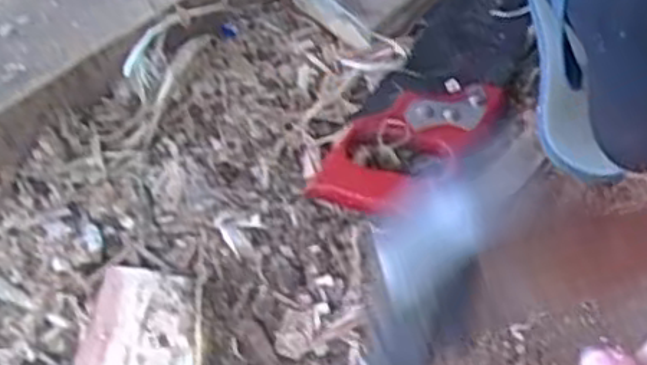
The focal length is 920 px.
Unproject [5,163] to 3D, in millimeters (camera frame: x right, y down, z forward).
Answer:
(-239, -15, 700)

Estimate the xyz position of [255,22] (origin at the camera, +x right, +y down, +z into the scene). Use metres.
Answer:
(-0.056, -0.131, 0.753)

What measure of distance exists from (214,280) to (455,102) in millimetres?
212

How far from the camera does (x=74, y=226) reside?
673 mm

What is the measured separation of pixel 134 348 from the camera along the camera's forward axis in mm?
597

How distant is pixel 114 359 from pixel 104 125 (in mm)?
188

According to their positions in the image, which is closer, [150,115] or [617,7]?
[617,7]

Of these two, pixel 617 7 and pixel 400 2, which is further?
pixel 400 2

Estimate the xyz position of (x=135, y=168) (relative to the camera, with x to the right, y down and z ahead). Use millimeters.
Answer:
(-139, -10, 687)

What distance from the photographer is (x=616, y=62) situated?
0.581 meters

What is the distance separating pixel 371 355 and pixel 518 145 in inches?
7.58

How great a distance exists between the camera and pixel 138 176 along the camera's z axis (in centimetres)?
68.5

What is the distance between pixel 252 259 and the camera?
629 millimetres

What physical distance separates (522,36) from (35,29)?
14.92 inches

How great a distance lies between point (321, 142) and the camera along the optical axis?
26.72 inches

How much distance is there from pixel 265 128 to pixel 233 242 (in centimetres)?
10.1

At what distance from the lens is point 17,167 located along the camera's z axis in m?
0.702

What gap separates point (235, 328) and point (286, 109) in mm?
185

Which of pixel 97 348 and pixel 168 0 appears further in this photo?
pixel 168 0

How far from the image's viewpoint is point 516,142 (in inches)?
25.90

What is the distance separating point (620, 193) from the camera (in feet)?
1.967
